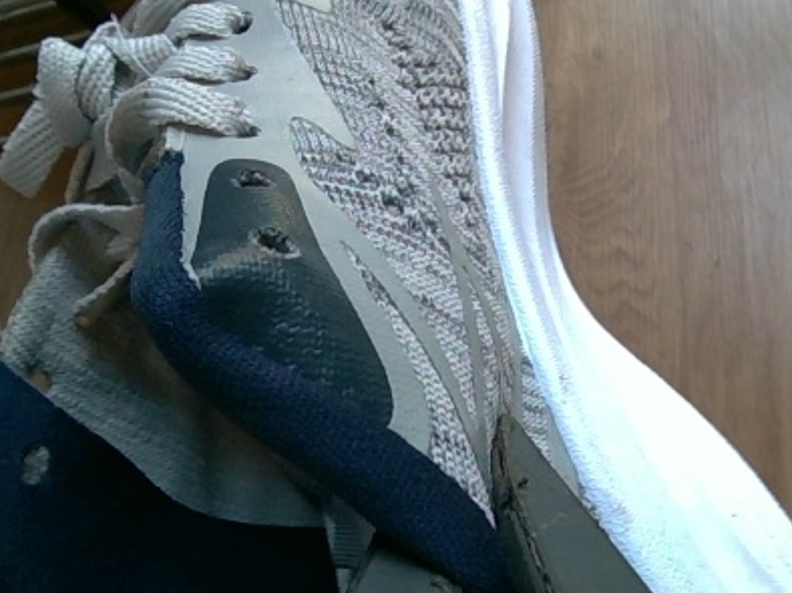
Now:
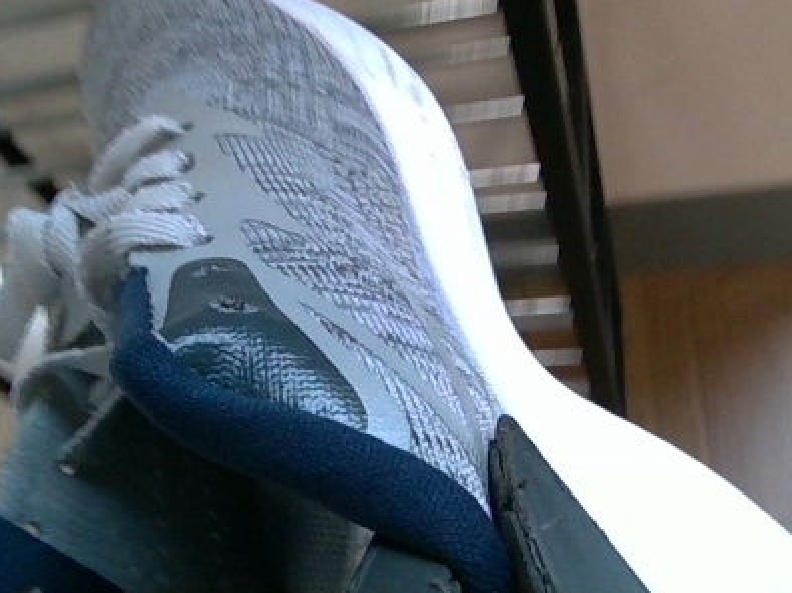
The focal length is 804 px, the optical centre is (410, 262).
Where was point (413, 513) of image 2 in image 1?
on the gripper
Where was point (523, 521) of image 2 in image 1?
on the gripper
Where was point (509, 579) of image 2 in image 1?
on the gripper
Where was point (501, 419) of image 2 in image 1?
on the gripper
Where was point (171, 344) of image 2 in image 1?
on the gripper
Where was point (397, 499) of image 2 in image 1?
on the gripper
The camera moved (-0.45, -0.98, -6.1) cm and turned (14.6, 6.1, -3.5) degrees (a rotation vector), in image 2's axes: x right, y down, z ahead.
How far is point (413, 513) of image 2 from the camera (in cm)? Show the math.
Same point in image 1: it moves with the camera, so can't triangulate
Depth by eye ≈ 7.3 cm
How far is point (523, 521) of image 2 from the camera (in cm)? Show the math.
Same point in image 1: it moves with the camera, so can't triangulate
Depth by eye ≈ 7.7 cm
